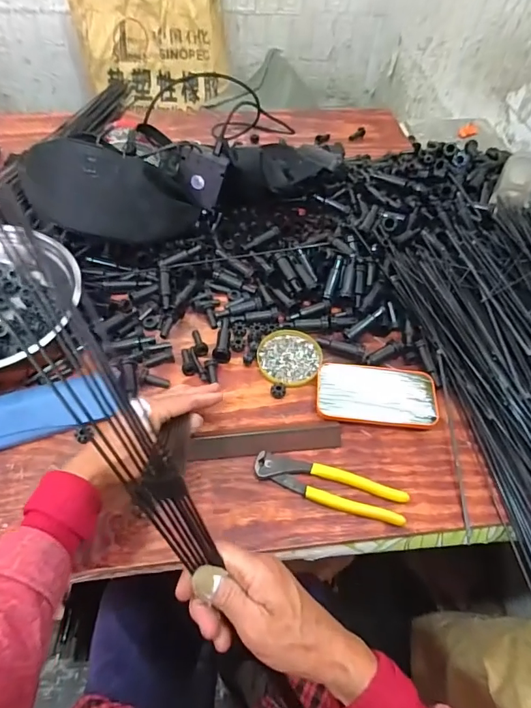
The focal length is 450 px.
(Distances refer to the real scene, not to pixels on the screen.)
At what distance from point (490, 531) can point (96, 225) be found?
0.641m

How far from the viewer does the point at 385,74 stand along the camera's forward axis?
1.583 meters

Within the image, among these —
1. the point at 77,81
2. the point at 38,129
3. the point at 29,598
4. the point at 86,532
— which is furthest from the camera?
the point at 77,81

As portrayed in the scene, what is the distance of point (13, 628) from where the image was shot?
318 millimetres

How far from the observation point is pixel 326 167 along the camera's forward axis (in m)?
0.780

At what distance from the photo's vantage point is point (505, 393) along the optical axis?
54.4cm

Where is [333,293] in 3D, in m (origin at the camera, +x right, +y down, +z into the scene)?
(0.098, -0.087, 0.638)

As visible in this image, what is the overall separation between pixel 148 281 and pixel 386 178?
477mm

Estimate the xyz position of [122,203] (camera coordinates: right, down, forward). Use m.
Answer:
(-0.201, -0.212, 0.627)

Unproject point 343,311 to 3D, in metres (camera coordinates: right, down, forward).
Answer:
(0.112, -0.060, 0.639)

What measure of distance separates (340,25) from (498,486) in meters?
1.739

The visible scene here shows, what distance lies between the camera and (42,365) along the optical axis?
51.5 centimetres

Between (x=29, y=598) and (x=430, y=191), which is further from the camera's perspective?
(x=430, y=191)

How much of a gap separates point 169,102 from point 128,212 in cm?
108.4

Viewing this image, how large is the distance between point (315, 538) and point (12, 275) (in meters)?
0.523

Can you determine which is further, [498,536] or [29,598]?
[498,536]

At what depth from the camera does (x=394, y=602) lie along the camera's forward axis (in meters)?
1.125

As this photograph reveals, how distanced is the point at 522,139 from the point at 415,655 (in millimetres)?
1144

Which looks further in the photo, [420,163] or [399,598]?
[399,598]

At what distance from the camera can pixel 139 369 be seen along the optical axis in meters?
0.560

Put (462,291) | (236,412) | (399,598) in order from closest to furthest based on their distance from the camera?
(236,412) → (462,291) → (399,598)

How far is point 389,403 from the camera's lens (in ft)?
1.790

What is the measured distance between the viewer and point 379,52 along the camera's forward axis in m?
1.680
